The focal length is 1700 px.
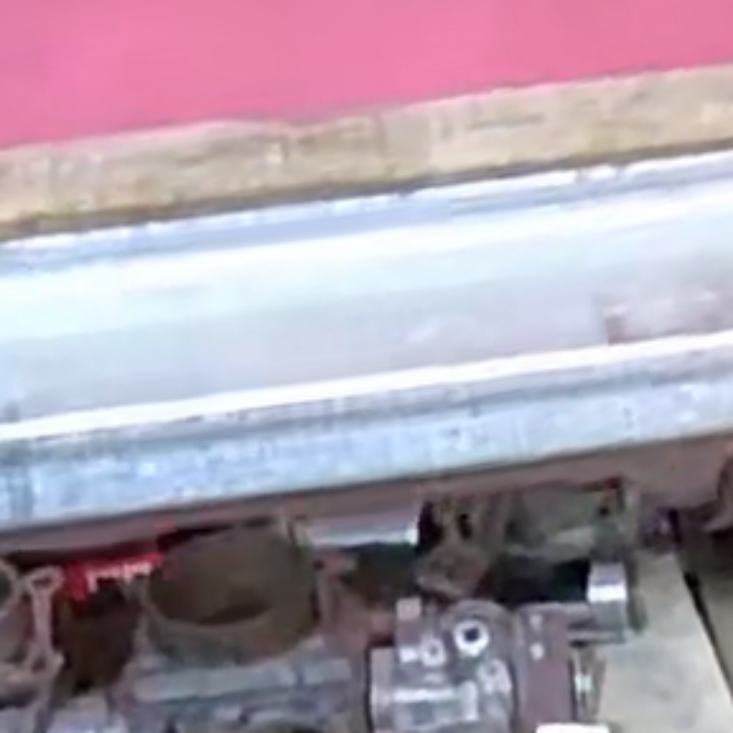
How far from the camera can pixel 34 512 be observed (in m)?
0.25

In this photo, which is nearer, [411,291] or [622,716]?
[411,291]

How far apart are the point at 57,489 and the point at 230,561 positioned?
0.47 m

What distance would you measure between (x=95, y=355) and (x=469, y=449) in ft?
0.18

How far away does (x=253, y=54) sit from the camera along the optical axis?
2.992ft

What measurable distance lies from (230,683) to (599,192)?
1.514 feet

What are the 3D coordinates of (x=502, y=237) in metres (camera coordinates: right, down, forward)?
(0.020, -0.019, 0.251)

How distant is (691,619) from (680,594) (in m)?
0.02

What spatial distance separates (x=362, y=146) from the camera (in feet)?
0.88

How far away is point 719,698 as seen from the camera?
721mm

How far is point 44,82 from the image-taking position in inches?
35.09

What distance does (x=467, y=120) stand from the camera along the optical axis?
27.4 centimetres

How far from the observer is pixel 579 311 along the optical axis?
24.7cm

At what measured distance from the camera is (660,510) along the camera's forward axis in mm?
726

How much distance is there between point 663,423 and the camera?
0.25m

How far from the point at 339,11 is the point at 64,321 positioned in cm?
68.4

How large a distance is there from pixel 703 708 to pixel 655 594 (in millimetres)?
95

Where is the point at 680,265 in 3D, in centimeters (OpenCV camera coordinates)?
(4.6, -1.5, 24.7)

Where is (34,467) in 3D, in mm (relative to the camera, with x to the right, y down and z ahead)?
(-47, 14, 245)
